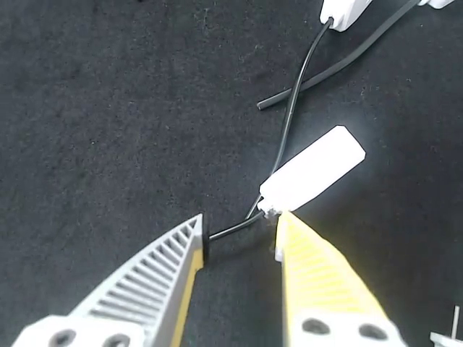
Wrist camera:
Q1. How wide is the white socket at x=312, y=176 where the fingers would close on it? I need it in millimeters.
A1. approx. 21 millimeters

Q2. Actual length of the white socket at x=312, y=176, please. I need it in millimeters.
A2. approx. 57 millimeters

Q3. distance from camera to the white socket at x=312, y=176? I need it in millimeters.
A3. approx. 158 millimeters

